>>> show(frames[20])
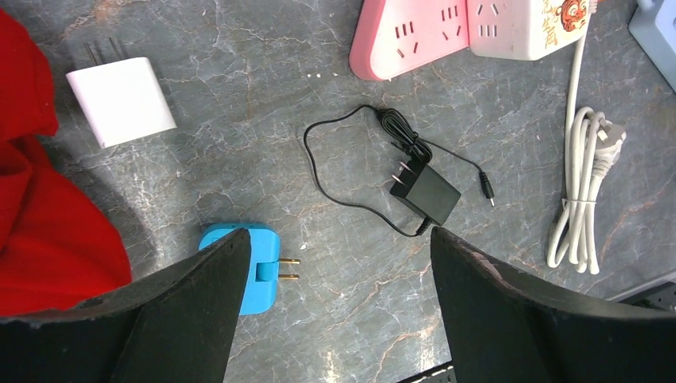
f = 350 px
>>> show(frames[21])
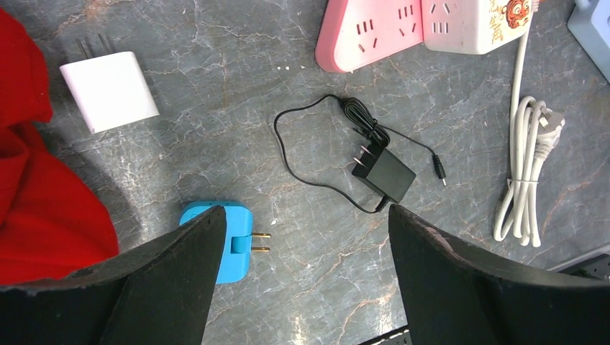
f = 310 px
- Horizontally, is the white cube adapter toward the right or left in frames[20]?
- Left
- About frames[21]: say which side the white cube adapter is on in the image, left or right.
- Left
